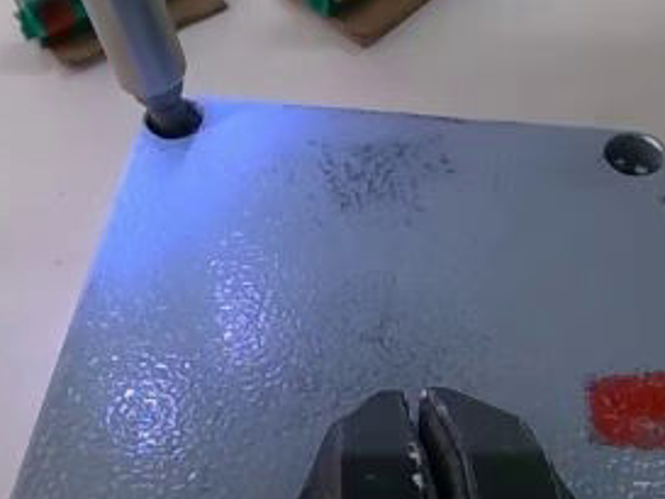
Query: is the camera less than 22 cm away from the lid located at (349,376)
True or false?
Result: True.
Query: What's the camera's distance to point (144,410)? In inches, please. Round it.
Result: Approximately 4 in.
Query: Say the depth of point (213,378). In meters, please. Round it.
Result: 0.11 m, roughly.
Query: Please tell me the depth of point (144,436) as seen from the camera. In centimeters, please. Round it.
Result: Close to 11 cm.
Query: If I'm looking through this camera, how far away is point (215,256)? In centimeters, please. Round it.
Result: Somewhere near 12 cm.
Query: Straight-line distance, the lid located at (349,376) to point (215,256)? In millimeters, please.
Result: Close to 25 mm.
